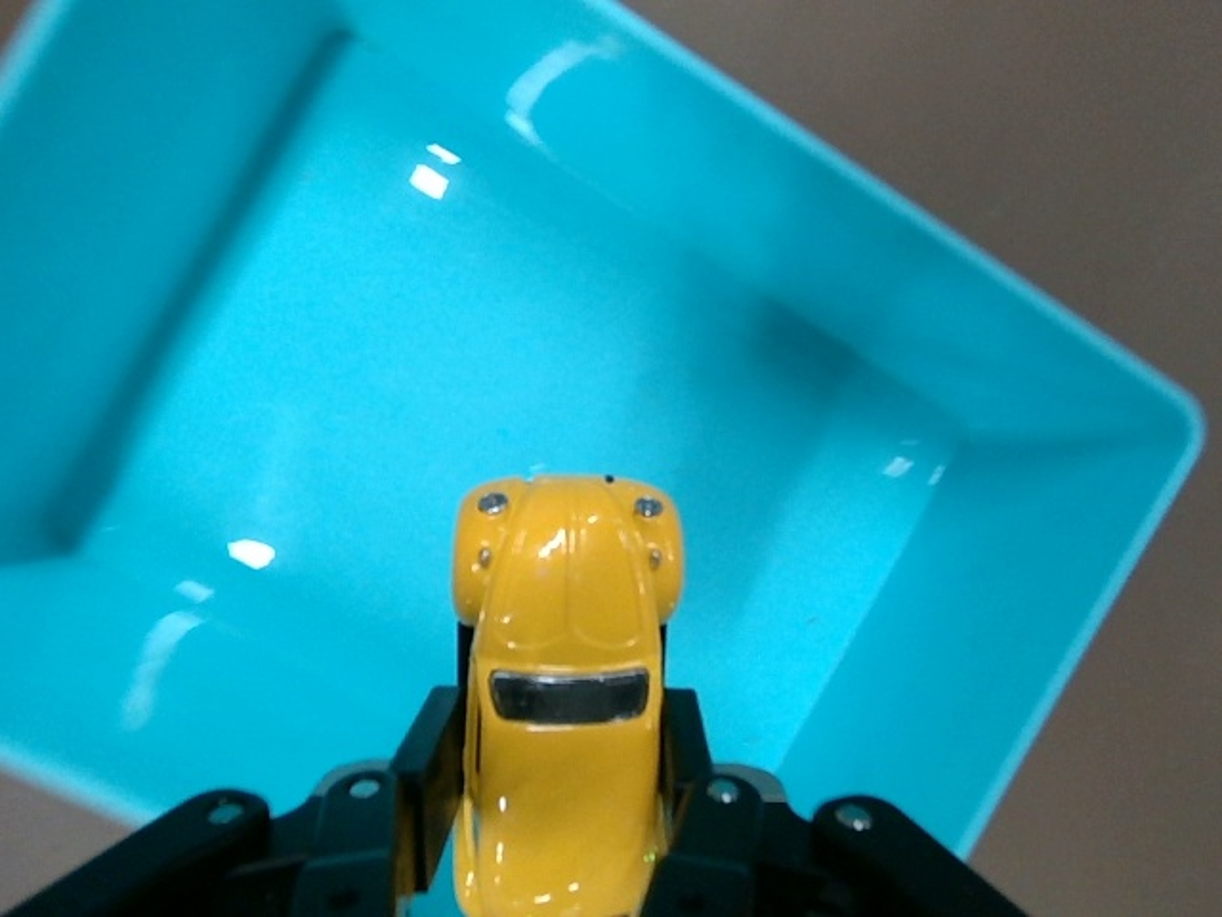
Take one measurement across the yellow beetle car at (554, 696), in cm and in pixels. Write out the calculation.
Real span ≈ 3.6 cm
Opposite edges: (468, 696), (661, 696)
Apparent span = 661 - 468 = 193 px
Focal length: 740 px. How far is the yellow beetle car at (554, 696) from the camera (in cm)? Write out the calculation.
Distance = focal length · real span / apparent span = 740 · 3.6 / 193 = 13.8 cm
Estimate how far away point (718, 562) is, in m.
0.304
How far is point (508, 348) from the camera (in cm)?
28.8
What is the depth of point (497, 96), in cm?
26.4
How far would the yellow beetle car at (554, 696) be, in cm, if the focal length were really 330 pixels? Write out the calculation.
Distance = focal length · real span / apparent span = 330 · 3.6 / 193 = 6.2 cm
